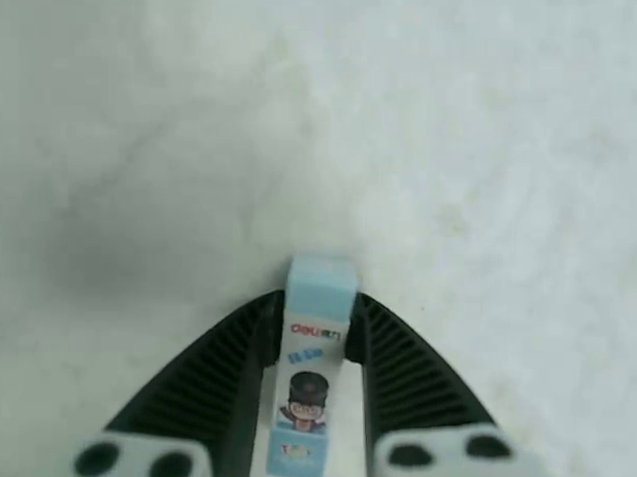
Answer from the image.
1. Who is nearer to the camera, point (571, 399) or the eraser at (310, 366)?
the eraser at (310, 366)
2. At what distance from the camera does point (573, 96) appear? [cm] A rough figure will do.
12cm
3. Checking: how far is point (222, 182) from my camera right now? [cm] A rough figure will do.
13cm
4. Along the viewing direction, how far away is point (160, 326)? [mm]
147mm
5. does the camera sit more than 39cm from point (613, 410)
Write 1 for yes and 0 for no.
0
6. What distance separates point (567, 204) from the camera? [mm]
135mm
